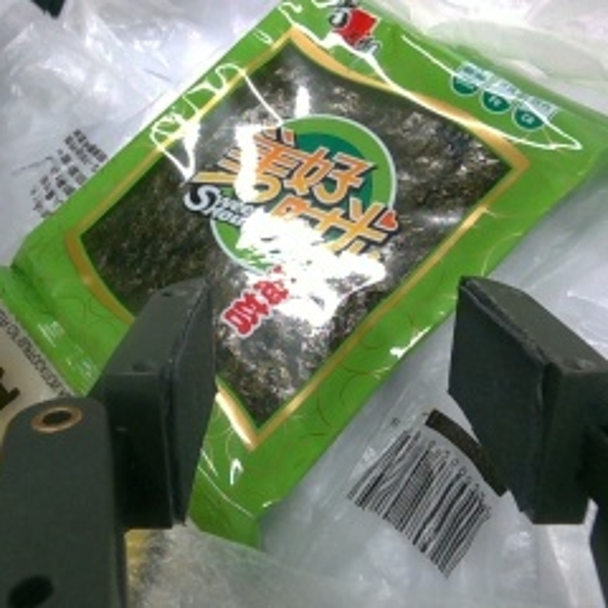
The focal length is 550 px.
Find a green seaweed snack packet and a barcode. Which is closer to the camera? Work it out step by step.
Green seaweed snack packet: at (345, 171), depth ≈ 14.7 cm
Barcode: at (421, 487), depth ≈ 12.5 cm
Depths: 12.5 < 14.7
Answer: barcode
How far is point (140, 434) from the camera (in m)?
0.071
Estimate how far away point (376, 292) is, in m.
0.131
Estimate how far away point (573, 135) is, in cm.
13.3
